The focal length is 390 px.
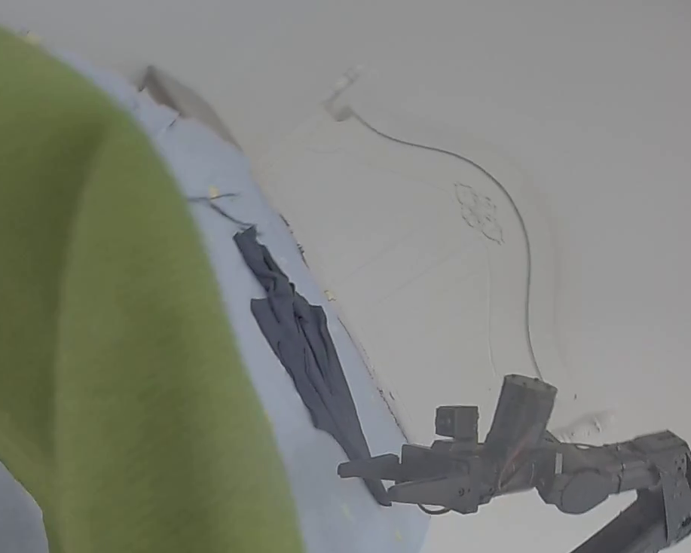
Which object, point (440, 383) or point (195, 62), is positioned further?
point (195, 62)

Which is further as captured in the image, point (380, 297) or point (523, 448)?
point (380, 297)

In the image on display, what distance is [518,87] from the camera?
51.32 inches

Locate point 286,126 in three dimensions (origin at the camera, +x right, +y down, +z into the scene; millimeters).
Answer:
(-206, -607, 1587)

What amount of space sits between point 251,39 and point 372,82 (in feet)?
2.28

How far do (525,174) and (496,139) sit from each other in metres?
0.15

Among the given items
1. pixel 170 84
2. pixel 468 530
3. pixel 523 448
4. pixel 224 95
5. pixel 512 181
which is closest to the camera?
pixel 523 448

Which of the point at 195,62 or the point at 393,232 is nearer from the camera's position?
the point at 393,232

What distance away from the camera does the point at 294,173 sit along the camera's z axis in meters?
1.53

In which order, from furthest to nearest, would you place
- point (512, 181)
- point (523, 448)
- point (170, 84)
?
point (170, 84)
point (512, 181)
point (523, 448)

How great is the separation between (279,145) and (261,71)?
427mm

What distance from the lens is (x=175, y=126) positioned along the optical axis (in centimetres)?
87.5

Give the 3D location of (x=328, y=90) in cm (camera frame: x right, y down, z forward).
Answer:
(-3.4, -72.9, 155.3)

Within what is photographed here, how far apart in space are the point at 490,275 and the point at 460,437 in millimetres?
927

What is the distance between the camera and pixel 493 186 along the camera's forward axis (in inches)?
49.96

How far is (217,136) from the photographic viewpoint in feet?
3.71

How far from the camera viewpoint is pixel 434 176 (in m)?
1.34

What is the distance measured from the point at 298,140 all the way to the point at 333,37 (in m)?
0.49

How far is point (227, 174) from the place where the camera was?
0.98 meters

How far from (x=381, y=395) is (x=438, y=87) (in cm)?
105.7

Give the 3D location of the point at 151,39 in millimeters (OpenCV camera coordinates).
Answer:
(-697, -1029, 1428)

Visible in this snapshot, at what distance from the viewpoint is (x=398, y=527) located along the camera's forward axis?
0.78 m

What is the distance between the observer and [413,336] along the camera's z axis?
1.26 metres
